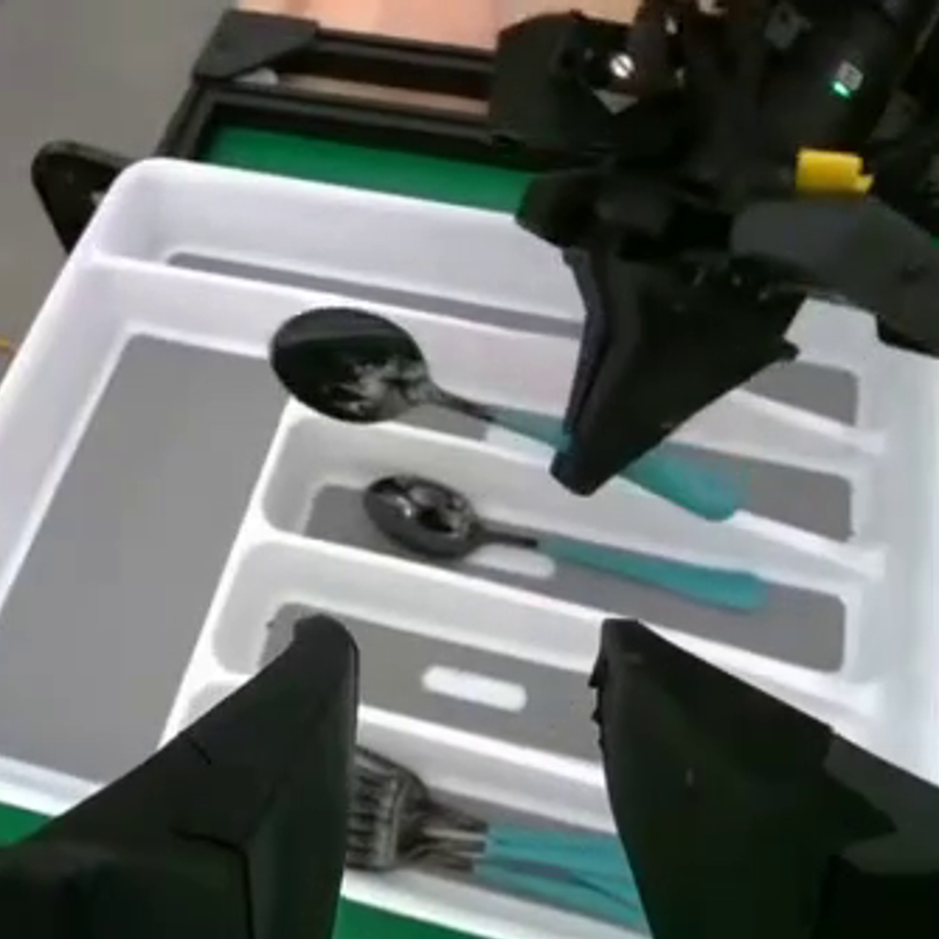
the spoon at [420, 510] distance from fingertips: 28.1 centimeters
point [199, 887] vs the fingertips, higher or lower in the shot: lower
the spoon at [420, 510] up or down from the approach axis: down
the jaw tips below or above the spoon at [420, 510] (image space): below
